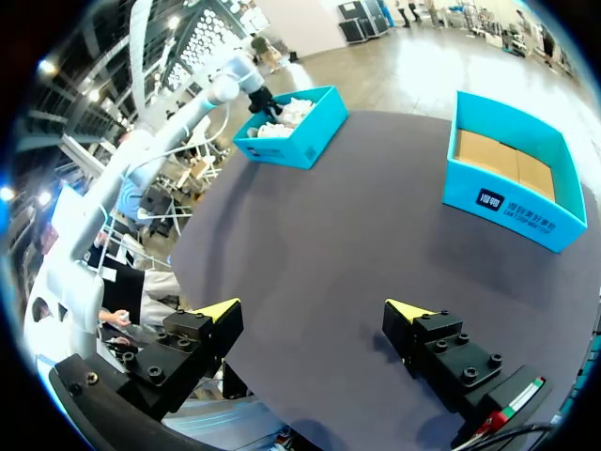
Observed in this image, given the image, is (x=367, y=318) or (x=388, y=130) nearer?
(x=367, y=318)

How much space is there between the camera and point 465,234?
332 millimetres

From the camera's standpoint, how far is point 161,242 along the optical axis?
121.07 inches

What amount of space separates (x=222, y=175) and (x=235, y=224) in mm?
397

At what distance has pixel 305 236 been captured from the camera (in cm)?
51.4

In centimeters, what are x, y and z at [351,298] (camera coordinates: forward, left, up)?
(39.4, -8.0, -14.2)

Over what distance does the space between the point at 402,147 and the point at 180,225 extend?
3357mm

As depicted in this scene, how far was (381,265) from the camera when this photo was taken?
0.395m

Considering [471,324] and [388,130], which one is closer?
[471,324]

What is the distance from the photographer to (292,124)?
0.719 meters

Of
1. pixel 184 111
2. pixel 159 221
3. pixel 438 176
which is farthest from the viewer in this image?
pixel 159 221

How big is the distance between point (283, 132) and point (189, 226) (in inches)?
26.06

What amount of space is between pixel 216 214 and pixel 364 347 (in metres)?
0.738

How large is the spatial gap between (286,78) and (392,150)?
15.111ft

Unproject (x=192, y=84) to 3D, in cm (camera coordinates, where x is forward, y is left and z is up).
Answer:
(476.8, 454.5, 548.4)

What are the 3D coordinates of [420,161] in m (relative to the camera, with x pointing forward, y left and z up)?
(0.452, -0.286, 0.187)

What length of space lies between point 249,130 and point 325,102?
0.335 metres

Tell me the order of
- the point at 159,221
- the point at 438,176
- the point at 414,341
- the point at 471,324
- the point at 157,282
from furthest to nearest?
the point at 159,221 → the point at 157,282 → the point at 438,176 → the point at 471,324 → the point at 414,341

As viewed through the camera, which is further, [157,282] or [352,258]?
[157,282]

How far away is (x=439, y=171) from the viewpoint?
41.5 centimetres

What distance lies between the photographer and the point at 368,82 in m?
2.158

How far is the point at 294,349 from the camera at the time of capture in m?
0.394

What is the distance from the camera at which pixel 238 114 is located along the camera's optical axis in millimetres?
3741
